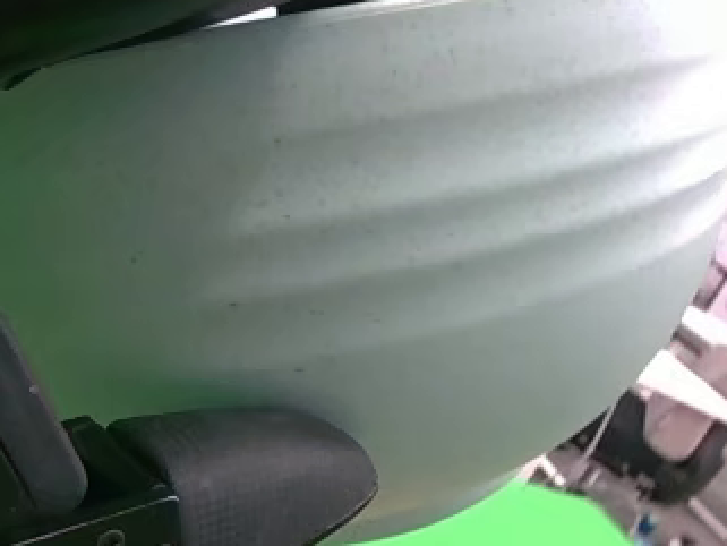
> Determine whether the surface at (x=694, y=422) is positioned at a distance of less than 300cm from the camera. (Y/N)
Y
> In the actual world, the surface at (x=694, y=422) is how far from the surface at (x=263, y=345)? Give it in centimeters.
About 207.0cm.
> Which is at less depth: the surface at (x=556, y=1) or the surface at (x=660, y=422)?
The surface at (x=556, y=1) sits closer.
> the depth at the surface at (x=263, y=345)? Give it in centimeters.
Close to 10.3cm.
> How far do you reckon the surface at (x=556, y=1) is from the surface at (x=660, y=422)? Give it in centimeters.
My estimate is 208.8cm.
